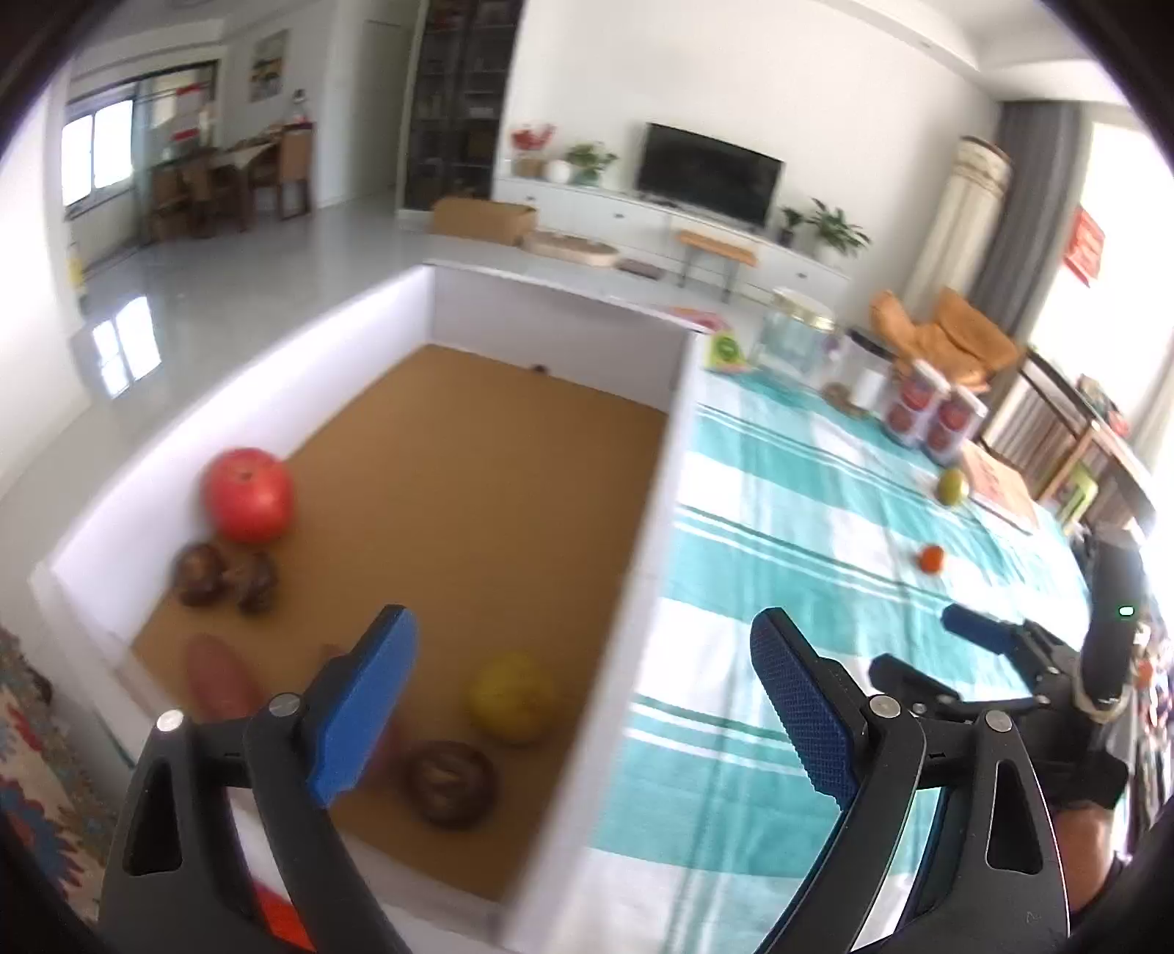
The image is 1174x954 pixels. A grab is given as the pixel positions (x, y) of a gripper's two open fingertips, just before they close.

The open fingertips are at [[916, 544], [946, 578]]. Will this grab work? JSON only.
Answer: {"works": true}

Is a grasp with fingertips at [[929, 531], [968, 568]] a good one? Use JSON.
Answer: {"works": false, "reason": "misses"}

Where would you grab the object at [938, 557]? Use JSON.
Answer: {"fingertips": [[915, 534], [946, 588]]}

